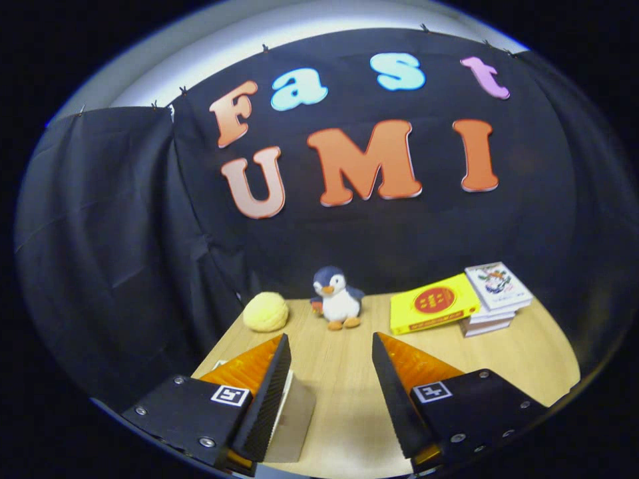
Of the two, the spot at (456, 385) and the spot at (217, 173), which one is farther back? spot at (217, 173)
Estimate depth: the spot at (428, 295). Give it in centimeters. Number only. 59.6
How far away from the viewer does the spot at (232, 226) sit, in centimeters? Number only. 102.4
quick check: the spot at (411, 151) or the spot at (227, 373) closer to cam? spot at (227, 373)
